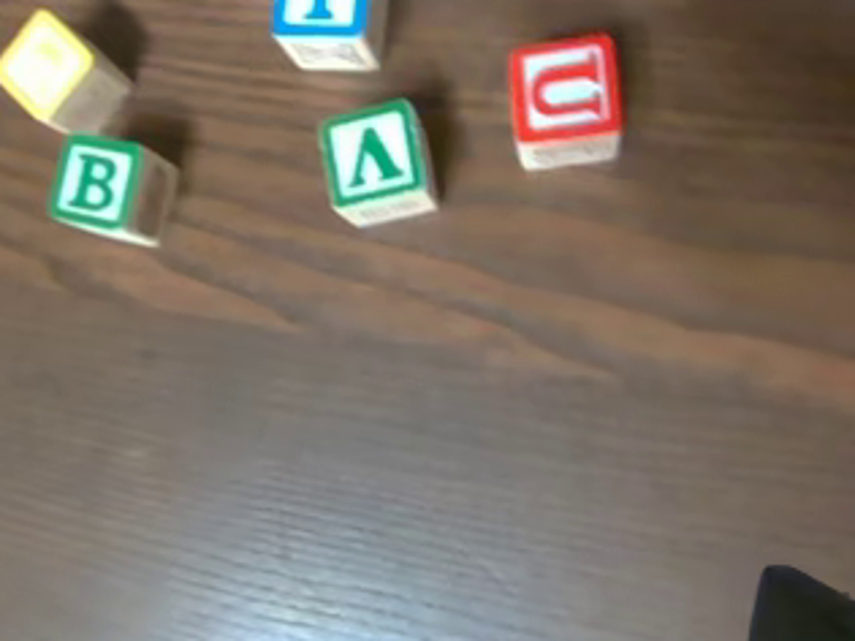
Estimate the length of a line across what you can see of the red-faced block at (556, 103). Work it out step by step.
Physical span ~ 3.0 cm
Edge pixels: (514, 107), (619, 98)
Span in pixels = sqrt((619 - 514)**2 + (107 - 98)**2) = 105 px
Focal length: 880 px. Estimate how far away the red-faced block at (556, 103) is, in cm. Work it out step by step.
Distance = focal length * physical span / span in pixels = 880 * 3.0 / 105 = 25.1 cm
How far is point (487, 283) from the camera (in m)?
0.290
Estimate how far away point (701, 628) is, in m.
0.267
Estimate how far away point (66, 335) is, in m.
0.329
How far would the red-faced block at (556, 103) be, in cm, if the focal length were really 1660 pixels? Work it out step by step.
Distance = focal length * physical span / span in pixels = 1660 * 3.0 / 105 = 47.4 cm
